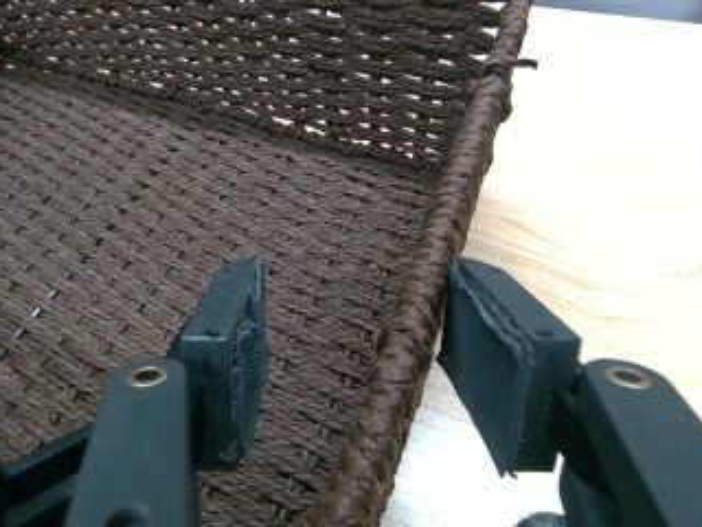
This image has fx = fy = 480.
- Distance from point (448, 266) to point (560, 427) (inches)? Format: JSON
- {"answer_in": 1.6}
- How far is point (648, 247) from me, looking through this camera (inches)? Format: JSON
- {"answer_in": 10.1}
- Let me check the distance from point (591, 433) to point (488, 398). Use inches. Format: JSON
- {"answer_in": 0.9}
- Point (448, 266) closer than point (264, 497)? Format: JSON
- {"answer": true}
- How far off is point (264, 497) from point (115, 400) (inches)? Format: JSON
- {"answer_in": 5.3}
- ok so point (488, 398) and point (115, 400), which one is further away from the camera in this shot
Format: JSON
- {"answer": "point (488, 398)"}
